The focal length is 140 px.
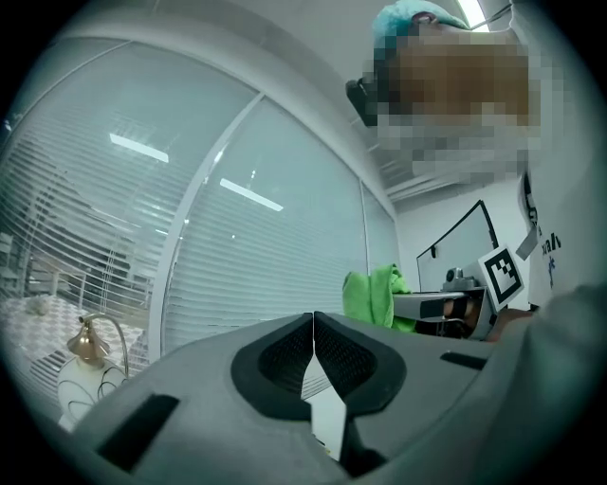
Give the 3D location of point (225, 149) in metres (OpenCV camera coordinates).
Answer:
(-0.325, -0.374, 0.465)

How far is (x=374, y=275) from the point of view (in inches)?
6.98

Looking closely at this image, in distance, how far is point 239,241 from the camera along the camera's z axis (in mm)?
461

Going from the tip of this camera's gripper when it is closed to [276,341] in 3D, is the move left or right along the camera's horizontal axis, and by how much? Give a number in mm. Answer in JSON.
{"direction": "left", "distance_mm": 23}

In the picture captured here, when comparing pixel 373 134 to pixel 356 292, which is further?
pixel 373 134

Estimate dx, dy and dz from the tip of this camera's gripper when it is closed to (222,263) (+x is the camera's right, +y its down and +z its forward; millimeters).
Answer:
(-273, 13, 300)

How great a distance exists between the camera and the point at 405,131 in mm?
1431

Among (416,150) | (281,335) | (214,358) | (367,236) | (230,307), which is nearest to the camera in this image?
(214,358)

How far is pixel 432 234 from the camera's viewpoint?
5.104 ft

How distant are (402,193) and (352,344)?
2.244m

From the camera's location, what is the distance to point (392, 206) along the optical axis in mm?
1978

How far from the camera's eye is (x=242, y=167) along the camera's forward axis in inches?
20.04

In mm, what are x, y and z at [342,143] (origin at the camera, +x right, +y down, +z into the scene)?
(350, -976, 1216)

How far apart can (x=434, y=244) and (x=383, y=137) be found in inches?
63.33

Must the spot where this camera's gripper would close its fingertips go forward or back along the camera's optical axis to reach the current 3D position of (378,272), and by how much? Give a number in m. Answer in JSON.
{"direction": "forward", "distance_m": 0.064}

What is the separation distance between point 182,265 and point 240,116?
709 mm

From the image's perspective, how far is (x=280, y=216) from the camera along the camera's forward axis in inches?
23.42

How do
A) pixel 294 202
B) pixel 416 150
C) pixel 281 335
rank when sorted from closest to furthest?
1. pixel 281 335
2. pixel 294 202
3. pixel 416 150

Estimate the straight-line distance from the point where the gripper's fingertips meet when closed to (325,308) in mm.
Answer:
623

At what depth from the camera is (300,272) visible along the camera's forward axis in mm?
607

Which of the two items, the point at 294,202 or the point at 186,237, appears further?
the point at 294,202

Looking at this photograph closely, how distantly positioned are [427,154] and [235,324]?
2.399m

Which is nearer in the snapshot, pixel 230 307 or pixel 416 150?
pixel 230 307

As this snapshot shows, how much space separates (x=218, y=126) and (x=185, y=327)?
745 millimetres

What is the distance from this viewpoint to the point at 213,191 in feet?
1.385

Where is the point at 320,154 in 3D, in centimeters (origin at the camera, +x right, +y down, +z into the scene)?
(9.2, -62.0, 91.1)

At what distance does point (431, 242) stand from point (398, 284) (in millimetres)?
2073
